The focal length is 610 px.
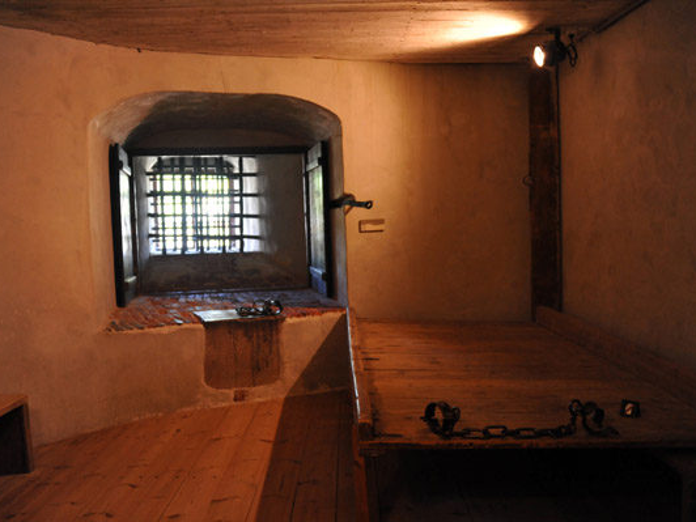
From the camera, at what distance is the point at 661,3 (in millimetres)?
3278

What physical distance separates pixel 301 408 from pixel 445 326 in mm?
1312

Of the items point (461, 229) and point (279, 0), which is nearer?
point (279, 0)

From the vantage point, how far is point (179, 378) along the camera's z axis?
4.65m

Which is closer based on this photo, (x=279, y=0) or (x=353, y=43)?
(x=279, y=0)

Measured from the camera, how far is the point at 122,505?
3170 millimetres

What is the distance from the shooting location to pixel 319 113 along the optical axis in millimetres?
5115

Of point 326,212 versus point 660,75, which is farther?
point 326,212

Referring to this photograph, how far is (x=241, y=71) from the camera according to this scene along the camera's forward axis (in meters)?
4.70

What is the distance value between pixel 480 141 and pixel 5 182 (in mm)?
3570

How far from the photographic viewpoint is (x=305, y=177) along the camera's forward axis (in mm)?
6375

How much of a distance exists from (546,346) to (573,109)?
5.67ft

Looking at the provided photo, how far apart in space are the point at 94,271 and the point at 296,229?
10.5ft

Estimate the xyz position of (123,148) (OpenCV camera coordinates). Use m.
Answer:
(-2.15, -1.08, 5.78)

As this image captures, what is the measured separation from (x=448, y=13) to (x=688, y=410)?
259cm

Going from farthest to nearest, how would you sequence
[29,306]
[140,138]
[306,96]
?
[140,138]
[306,96]
[29,306]

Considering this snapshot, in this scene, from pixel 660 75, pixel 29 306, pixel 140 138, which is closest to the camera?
pixel 660 75

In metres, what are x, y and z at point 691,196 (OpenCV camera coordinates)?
(1.74, -0.33, 3.09)

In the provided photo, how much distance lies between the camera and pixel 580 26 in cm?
396

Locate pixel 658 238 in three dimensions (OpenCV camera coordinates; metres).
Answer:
(1.73, -0.12, 3.40)

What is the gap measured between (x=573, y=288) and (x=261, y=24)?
9.55 feet

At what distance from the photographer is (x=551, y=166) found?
4.76 metres

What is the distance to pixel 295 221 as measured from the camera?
7.30m
